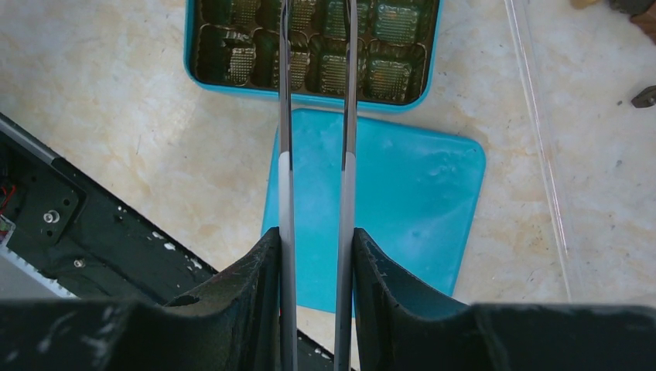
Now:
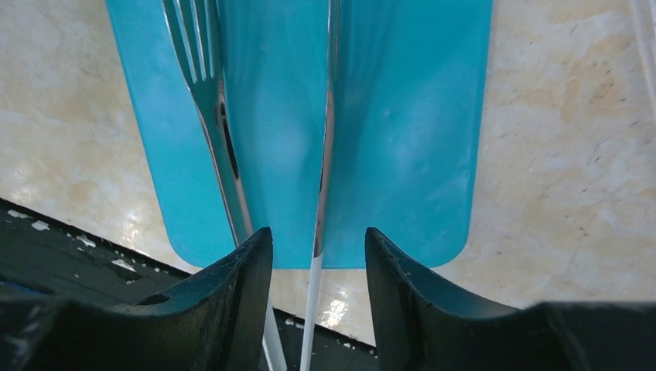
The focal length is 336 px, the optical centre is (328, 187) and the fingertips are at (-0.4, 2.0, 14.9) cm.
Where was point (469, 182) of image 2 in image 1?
[453, 280]
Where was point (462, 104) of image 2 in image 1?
[458, 232]
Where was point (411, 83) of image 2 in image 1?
[429, 215]
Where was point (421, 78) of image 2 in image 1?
[436, 213]
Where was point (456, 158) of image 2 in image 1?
[448, 264]
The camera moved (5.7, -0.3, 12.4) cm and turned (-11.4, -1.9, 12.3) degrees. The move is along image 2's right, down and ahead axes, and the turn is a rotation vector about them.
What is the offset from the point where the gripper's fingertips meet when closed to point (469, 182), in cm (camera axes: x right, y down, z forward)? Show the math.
In image 1: (453, 280)
Lens distortion: small
Without the rotation = (453, 280) rotated by (11.4, 1.9, -12.3) degrees = (472, 183)
Disparity in x = 472 - 469 = 3 px, too small to triangulate
Depth ≈ 18.4 cm
Right of the camera = (x - centre x) * depth / focal length = (469 - 328) * 18.4 / 336 = 7.7 cm
Down from the camera = (y - centre y) * depth / focal length = (182 - 187) * 18.4 / 336 = -0.3 cm
Offset = (right, down, depth) - fingertips = (7.7, -0.3, 18.4) - (-0.4, 2.0, 14.9) = (8.1, -2.3, 3.5) cm
Would the fingertips close on that exact spot? no
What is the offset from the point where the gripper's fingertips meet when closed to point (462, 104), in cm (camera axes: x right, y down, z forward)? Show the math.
In image 1: (458, 232)
Lens distortion: small
Without the rotation = (458, 232) rotated by (11.4, 1.9, -12.3) degrees = (471, 135)
Disparity in y = 135 - 104 = 31 px
Pixels from centre = 135 - 187 = -52 px
Depth = (focal length * move down - pixels from centre * move ahead) / disparity = (336 * (-0.3) - (-52) * 12.4) / 31 = (-100.8 - (-644.8)) / 31 = 544 / 31 = 17.5 cm
Right of the camera = (x - centre x) * depth / focal length = (462 - 328) * 17.5 / 336 = 7.0 cm
Down from the camera = (y - centre y) * depth / focal length = (104 - 187) * 17.5 / 336 = -4.3 cm
Offset = (right, down, depth) - fingertips = (7.0, -4.3, 17.5) - (-0.4, 2.0, 14.9) = (7.4, -6.3, 2.6) cm
Would the fingertips close on that exact spot? no
